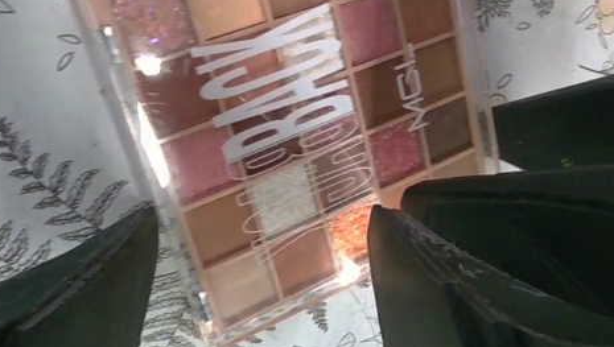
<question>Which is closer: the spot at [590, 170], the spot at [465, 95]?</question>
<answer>the spot at [590, 170]</answer>
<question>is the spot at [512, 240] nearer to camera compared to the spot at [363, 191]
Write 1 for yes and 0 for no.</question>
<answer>1</answer>
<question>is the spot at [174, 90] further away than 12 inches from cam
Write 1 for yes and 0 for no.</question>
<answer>0</answer>
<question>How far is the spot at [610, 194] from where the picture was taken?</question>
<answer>4.5 inches</answer>
